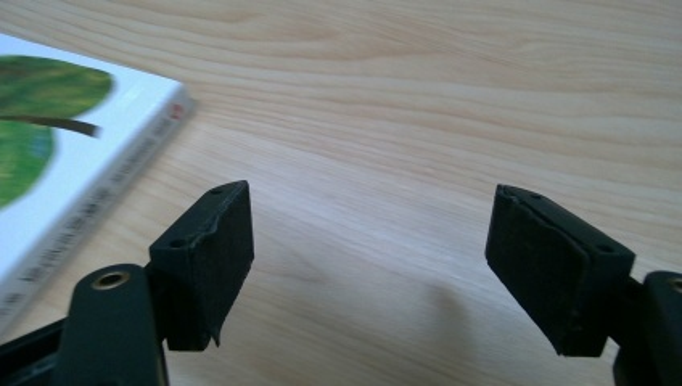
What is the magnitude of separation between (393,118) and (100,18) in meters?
0.187

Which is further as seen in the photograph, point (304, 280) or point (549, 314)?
point (304, 280)

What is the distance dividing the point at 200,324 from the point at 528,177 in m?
0.131

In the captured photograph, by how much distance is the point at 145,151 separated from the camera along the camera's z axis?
0.144 metres

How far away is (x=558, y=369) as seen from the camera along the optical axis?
0.105 meters

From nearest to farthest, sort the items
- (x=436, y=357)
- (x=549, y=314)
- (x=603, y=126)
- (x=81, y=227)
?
(x=549, y=314) → (x=436, y=357) → (x=81, y=227) → (x=603, y=126)

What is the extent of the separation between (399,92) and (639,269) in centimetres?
11.6

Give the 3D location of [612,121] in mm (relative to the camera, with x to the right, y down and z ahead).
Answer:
(122, -32, 156)

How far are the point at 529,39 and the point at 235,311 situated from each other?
19.7 centimetres

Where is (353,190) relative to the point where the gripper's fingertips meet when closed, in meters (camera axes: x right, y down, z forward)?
(-0.004, -0.007, 0.027)

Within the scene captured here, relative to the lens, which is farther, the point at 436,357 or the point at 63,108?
the point at 63,108

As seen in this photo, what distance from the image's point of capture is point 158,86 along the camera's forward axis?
15.1 cm

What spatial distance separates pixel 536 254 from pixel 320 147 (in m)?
0.097

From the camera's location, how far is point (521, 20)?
19.7 cm

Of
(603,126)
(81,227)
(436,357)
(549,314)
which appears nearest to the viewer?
(549,314)

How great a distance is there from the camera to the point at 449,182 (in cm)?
14.1

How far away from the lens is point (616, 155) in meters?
0.146

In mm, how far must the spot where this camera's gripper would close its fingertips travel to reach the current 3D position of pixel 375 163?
39

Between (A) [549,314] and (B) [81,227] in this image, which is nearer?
(A) [549,314]

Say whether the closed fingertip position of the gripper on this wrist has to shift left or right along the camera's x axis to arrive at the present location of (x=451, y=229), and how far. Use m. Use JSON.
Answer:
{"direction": "right", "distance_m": 0.032}

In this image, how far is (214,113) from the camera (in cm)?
16.3

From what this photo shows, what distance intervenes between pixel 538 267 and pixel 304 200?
0.085 meters

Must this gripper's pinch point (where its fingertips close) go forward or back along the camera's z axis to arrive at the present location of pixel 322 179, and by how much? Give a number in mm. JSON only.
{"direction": "forward", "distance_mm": 30}

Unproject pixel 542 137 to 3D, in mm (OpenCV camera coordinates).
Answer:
(88, -24, 152)

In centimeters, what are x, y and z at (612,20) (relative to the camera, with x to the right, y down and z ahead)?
(15.3, -9.7, 19.5)

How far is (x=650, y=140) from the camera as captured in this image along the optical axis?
0.490 feet

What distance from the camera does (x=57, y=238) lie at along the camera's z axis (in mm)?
121
